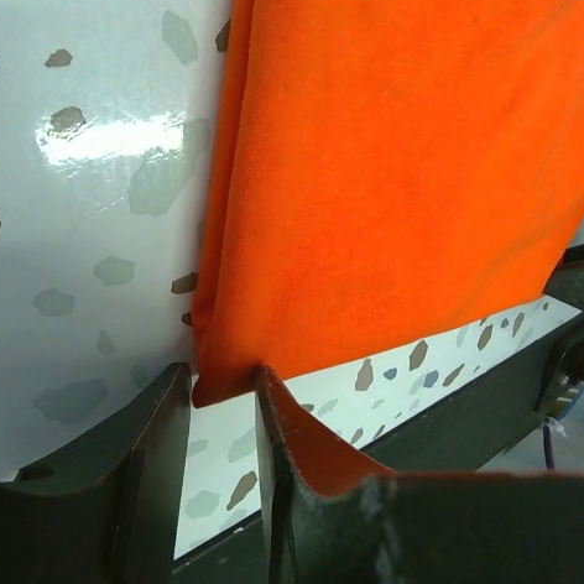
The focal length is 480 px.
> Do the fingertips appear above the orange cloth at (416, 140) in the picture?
no
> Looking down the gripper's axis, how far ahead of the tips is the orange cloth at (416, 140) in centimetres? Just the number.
5.3
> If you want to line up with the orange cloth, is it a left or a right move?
right
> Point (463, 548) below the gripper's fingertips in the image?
yes
